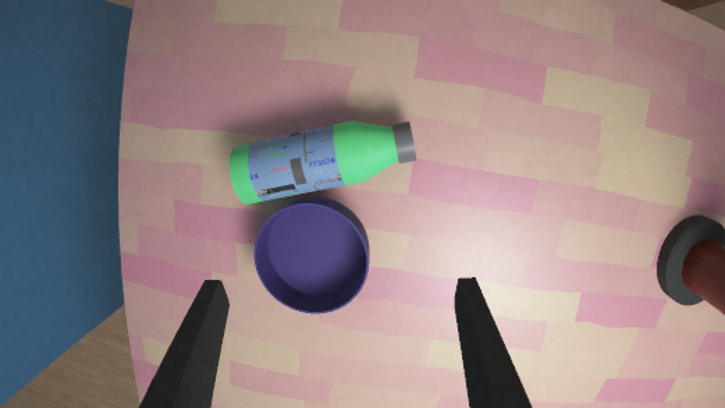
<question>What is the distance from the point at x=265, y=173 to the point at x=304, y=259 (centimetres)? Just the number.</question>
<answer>9.3</answer>
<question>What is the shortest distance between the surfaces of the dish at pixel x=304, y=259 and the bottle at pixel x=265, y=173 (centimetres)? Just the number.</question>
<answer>0.6</answer>
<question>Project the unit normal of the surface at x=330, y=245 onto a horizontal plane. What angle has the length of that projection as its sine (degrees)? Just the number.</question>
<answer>0</answer>
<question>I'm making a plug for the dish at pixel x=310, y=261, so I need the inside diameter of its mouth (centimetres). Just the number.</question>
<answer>8.9</answer>
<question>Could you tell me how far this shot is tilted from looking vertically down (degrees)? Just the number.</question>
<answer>13</answer>
